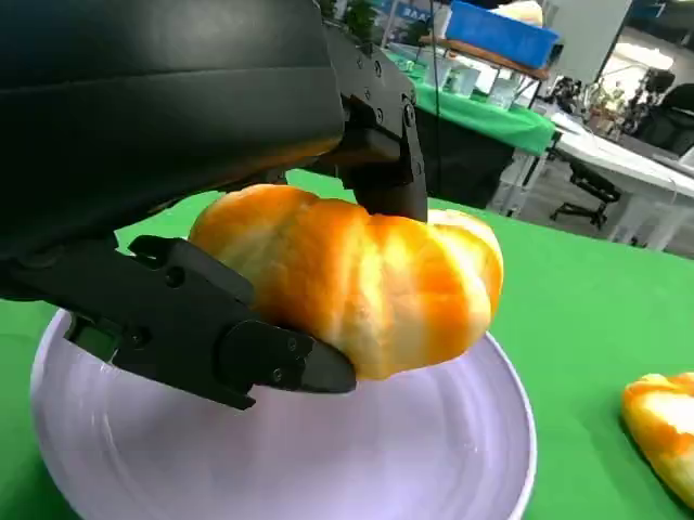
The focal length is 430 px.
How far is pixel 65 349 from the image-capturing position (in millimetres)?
152

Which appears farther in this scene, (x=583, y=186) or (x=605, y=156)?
(x=583, y=186)

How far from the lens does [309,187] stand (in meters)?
0.43

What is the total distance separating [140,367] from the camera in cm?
8.1

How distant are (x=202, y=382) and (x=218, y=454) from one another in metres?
0.08

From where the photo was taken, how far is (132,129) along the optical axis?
0.06m

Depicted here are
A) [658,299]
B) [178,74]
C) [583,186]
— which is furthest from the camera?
[583,186]

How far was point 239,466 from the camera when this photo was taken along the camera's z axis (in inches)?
5.91

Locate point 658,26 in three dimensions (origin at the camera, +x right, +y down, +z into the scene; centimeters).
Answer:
(312.8, -241.8, 431.9)

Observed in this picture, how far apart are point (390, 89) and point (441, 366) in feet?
0.48

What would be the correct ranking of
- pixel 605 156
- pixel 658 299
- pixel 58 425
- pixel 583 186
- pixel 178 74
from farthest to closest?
1. pixel 583 186
2. pixel 605 156
3. pixel 658 299
4. pixel 58 425
5. pixel 178 74

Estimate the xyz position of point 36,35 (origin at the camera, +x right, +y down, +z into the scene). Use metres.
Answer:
(-0.038, -0.027, 0.050)

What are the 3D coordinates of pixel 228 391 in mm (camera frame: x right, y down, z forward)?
(-28, 29, 94)

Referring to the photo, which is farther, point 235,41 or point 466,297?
point 466,297

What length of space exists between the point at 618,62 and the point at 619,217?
4.53 m

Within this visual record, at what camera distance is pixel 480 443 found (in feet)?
0.60

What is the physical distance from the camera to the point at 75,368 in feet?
0.49

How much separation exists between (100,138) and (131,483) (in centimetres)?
12.3

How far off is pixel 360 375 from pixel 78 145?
0.10 meters

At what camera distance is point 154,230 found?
0.924 ft

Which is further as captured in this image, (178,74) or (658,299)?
(658,299)

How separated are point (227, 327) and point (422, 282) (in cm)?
6.0

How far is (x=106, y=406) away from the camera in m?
0.15
